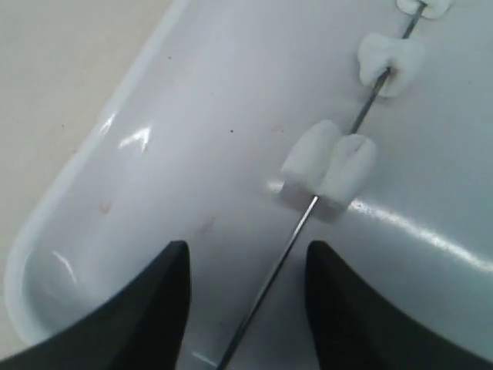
Q: Operator question: how far should I jog the arm left/right and up/down to center on the white tray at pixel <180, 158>? (in centimetres)
A: Left: 2.6 cm, then up: 2.5 cm
Q: What is the separation between the fingertips and the metal skewer at pixel <245, 323>? (in centimetres)
A: 1.8 cm
Q: How far forward of the tool tip is the white tray, along the tool axis? (in centimetres)
A: 3.5 cm
